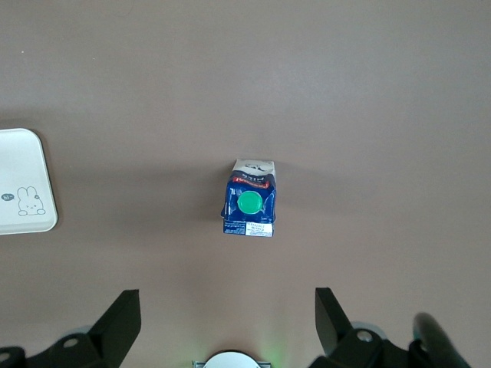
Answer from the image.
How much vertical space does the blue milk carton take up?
Around 210mm
